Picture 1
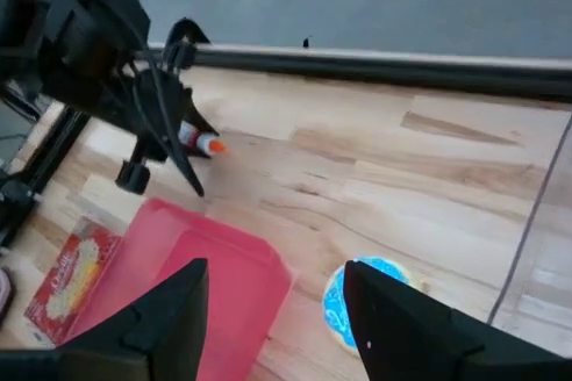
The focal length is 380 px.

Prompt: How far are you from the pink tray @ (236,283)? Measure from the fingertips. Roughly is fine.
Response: 30 centimetres

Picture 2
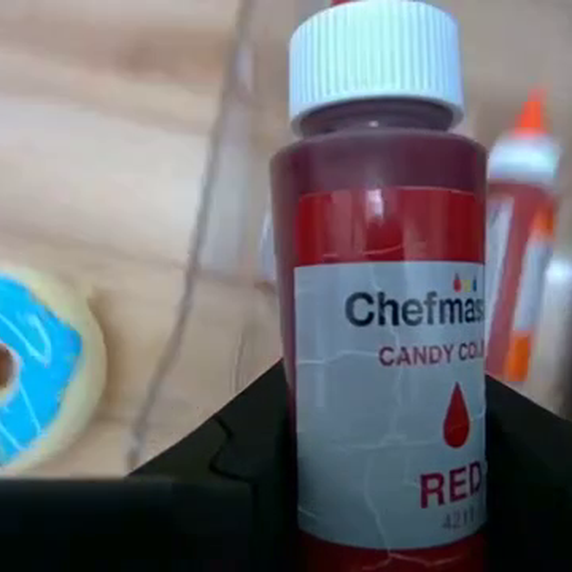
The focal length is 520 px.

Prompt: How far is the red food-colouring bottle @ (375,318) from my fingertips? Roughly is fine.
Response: 4 centimetres

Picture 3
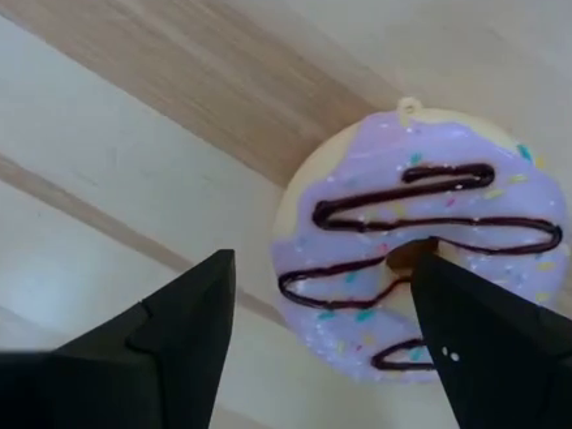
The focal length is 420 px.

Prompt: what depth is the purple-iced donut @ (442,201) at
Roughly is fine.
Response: 10 centimetres

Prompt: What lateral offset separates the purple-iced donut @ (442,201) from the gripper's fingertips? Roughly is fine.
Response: Right: 3 centimetres

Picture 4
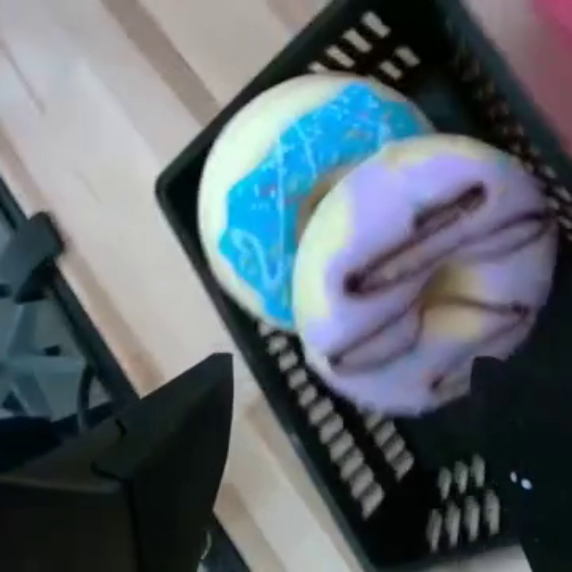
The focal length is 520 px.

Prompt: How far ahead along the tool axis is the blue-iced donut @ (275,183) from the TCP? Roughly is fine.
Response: 5 centimetres

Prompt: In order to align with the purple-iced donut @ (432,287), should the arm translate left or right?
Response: Right

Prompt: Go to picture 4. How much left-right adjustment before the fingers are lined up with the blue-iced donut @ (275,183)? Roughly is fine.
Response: Left: 2 centimetres

